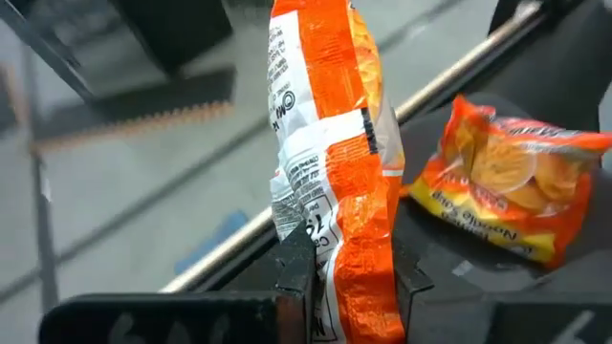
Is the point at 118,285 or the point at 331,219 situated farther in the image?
the point at 118,285

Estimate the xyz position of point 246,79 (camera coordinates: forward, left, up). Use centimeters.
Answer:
(192.7, 38.9, 59.2)

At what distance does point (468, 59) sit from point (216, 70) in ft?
6.407

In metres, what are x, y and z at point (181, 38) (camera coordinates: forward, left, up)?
(2.062, 0.854, 0.913)

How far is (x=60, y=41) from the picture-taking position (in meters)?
2.143

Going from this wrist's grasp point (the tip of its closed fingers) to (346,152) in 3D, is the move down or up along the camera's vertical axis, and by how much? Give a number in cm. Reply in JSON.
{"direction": "up", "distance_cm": 2.5}

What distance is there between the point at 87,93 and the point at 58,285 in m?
1.508

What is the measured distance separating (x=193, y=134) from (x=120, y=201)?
506 millimetres

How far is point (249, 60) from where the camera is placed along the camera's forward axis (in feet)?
6.704

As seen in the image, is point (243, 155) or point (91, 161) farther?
point (91, 161)

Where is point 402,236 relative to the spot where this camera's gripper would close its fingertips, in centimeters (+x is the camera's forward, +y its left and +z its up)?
(16.8, -7.4, -3.6)

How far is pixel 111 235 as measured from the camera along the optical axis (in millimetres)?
1433

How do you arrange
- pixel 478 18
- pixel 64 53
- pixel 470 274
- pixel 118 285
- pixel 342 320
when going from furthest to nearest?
pixel 64 53
pixel 478 18
pixel 118 285
pixel 470 274
pixel 342 320

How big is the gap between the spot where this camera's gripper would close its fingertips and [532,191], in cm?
16.6

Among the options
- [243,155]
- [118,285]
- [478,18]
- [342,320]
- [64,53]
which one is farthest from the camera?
[64,53]

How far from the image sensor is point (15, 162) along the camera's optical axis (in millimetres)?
1929

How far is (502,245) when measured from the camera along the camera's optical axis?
0.230m

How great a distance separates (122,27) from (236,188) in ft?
5.888

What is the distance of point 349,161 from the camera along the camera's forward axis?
0.246 ft

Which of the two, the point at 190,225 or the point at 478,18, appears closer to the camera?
the point at 190,225

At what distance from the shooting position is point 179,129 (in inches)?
70.01

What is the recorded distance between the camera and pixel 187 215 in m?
1.409

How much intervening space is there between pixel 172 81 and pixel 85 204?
963 millimetres

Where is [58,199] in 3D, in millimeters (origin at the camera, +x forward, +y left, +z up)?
(1652, 1347, -132)

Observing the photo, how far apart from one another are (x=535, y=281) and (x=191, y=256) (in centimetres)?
126.5

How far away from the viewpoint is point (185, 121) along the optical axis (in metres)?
1.807

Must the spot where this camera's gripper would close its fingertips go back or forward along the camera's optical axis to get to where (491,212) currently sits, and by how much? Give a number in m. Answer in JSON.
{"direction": "forward", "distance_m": 0.114}
